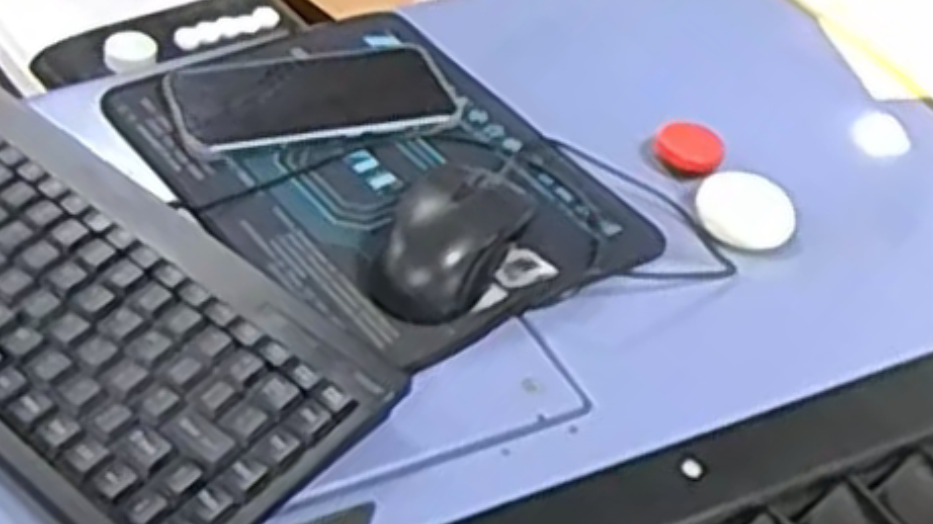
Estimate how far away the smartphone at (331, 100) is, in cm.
75.4
